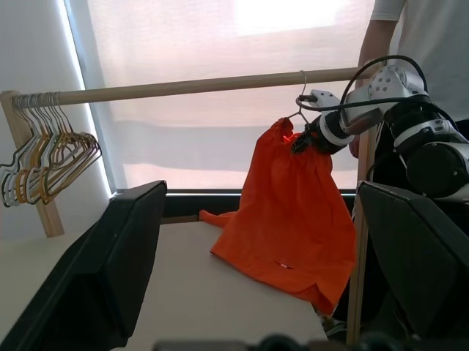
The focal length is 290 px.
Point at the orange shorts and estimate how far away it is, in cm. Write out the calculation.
Position in the image: (293, 212)
Endpoints: (245, 181), (352, 266)
Span in the image = √((352 - 245)² + (266 - 181)²) = 137 px
Physical span ≈ 25.9 cm
Depth = focal length · physical span / span in the image = 290 · 25.9 / 137 = 54.8 cm
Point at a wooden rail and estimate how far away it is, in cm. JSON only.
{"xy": [182, 86], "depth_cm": 59.6}
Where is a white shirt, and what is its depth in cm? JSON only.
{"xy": [425, 29], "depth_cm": 61.1}
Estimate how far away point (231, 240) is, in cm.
55.4
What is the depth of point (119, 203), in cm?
7.7
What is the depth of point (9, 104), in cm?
58.6
